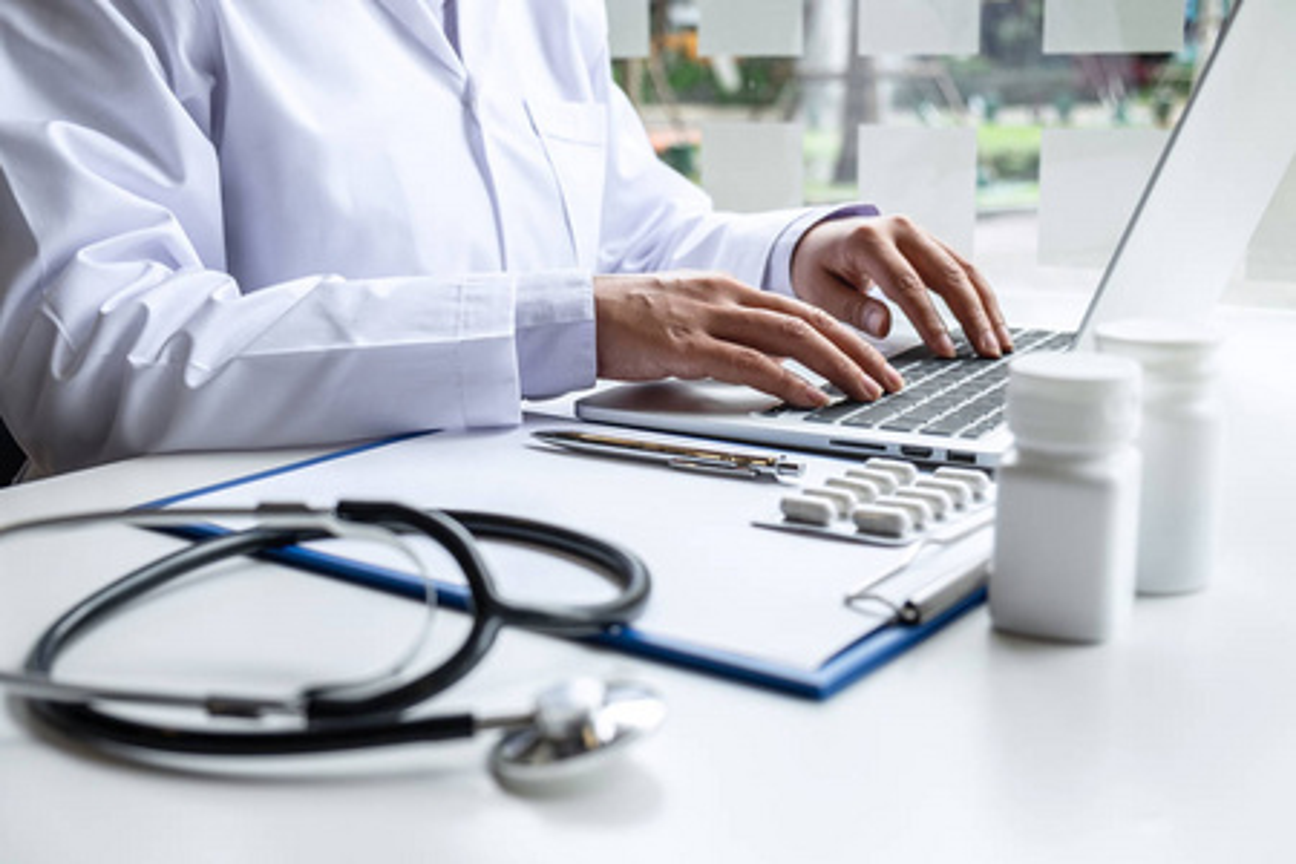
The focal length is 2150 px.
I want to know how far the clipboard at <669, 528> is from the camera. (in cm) Approximately 75.4 centimeters.
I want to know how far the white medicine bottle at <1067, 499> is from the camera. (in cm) Approximately 64.9 centimeters.
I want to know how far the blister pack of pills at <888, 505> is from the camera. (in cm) Approximately 74.0 centimeters.
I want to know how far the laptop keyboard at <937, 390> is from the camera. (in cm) Approximately 92.7 centimeters.
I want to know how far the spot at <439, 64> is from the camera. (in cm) Approximately 111.5 centimeters.
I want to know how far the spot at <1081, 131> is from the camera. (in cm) Approximately 132.2 centimeters.
